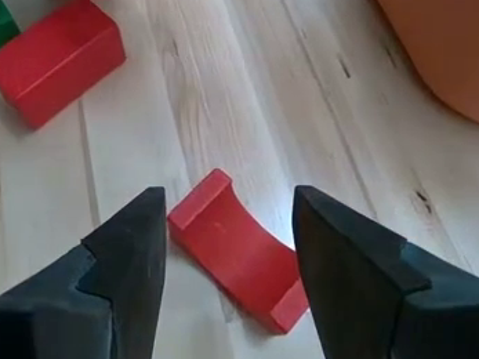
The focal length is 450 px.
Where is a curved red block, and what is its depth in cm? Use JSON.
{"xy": [238, 246], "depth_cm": 18.7}
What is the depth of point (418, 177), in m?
0.208
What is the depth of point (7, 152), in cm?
21.6
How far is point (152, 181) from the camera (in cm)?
20.9
